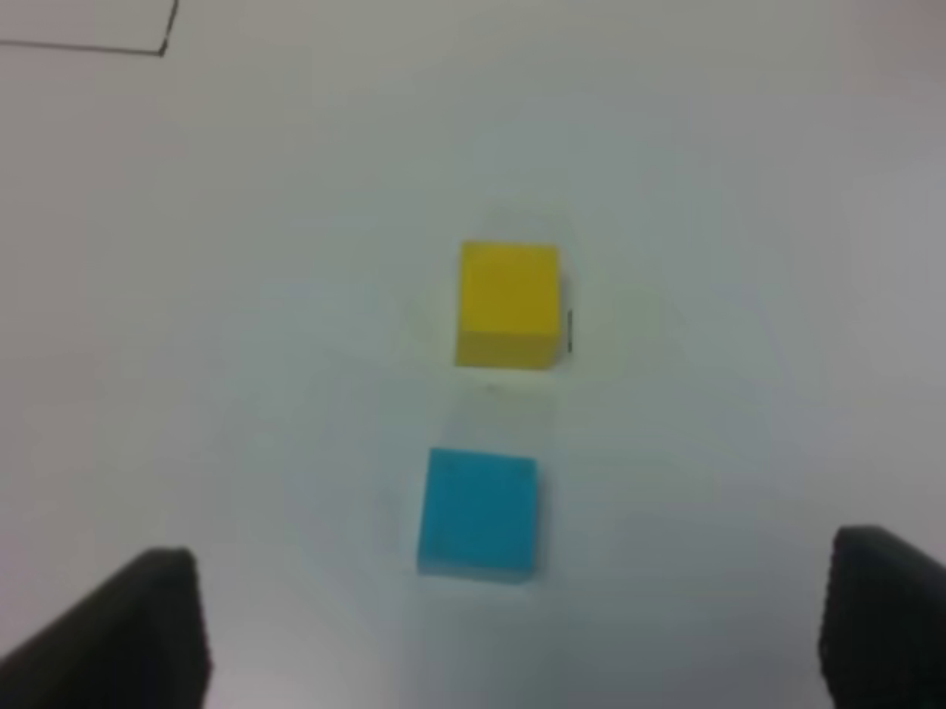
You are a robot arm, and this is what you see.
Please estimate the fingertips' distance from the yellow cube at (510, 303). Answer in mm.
~222 mm

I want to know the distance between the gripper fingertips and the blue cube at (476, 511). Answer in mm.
~186 mm

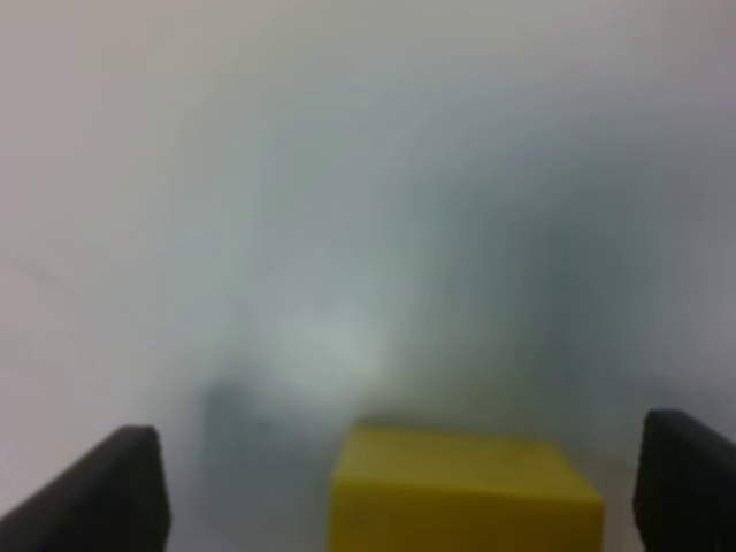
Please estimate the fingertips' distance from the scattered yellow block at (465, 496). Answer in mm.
~17 mm

